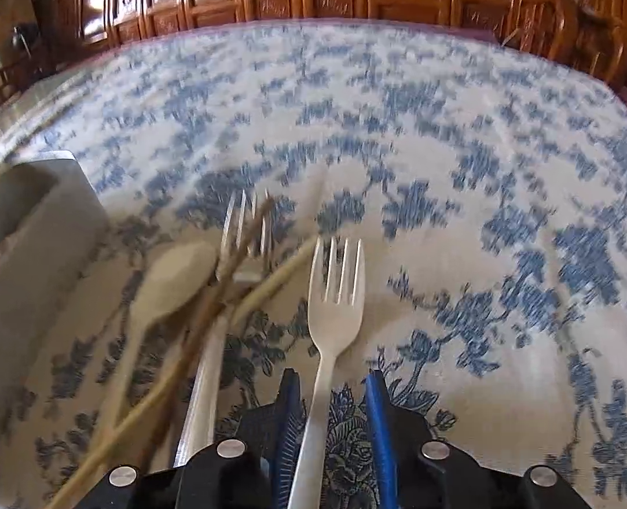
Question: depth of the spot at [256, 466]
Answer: I'd estimate 6.9 centimeters.

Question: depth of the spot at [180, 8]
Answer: I'd estimate 111.6 centimeters.

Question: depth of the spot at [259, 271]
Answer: I'd estimate 17.6 centimeters.

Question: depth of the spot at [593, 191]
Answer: I'd estimate 20.9 centimeters.

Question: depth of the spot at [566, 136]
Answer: I'd estimate 26.1 centimeters.

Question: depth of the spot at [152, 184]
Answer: I'd estimate 23.9 centimeters.

